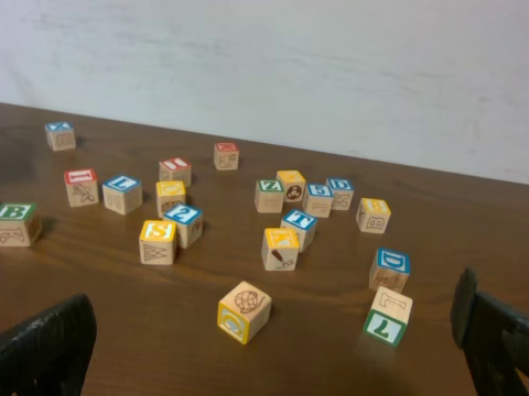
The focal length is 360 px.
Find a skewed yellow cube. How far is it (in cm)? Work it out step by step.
Pixel: (245, 304)
Endpoints: (228, 332), (259, 289)
Apparent size = √((259 - 228)² + (332 - 289)²) = 53 px
Physical size ≈ 4.0 cm
Depth = focal length · physical size / apparent size = 360 · 4.0 / 53 = 27.2 cm
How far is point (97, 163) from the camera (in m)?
0.48
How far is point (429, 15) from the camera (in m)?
0.51
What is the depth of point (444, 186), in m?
0.57
